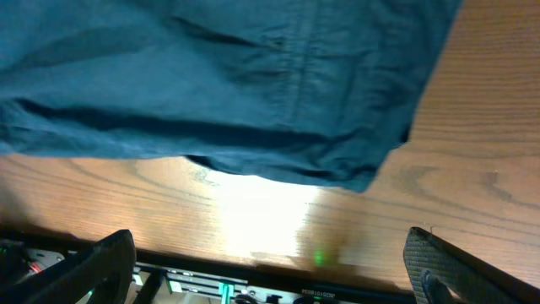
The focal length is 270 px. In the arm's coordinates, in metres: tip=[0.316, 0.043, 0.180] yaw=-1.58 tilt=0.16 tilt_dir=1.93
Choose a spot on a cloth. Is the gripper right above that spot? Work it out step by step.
Cloth: pixel (267, 88)
Where the gripper would land: (298, 95)
Error right in the image ≈ -0.030 m
Error up in the image ≈ 0.006 m
Image right, in the arm's axes = (cos(yaw), sin(yaw)) = (cos(-1.58), sin(-1.58)) = (-0.009, -1.000)
Image up, in the arm's axes = (-sin(yaw), cos(yaw)) = (1.000, -0.009)
Move = error right × image right + error up × image up = -0.030 × (-0.009, -1.000) + 0.006 × (1.000, -0.009) = (0.006, 0.030) m
Goal = tip + move = (0.316, 0.043) + (0.006, 0.030) = (0.322, 0.073) m
Length of the move = √(0.006² + 0.030²) = 0.031 m
Lined up (within 0.02 m)? 0.031 ≥ 0.02, so no
